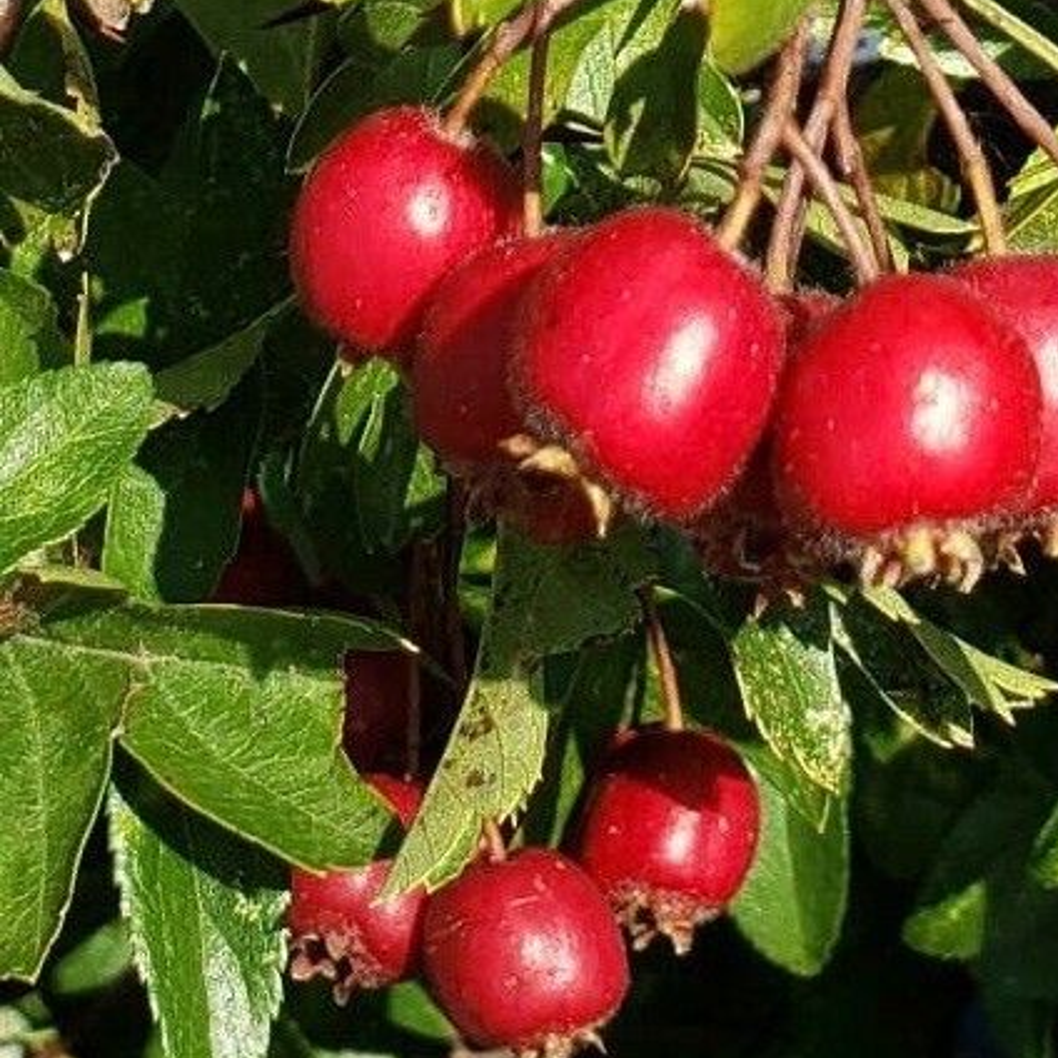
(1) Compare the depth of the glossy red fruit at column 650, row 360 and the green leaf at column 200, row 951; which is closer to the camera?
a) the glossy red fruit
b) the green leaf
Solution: a
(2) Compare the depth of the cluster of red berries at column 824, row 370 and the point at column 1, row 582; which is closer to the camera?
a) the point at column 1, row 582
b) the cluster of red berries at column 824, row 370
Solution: b
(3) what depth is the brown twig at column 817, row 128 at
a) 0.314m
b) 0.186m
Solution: b
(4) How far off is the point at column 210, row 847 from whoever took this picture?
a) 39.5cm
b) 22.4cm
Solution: b
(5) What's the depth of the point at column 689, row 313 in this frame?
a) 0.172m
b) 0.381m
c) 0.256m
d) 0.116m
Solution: a
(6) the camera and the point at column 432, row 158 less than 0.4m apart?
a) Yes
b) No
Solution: a
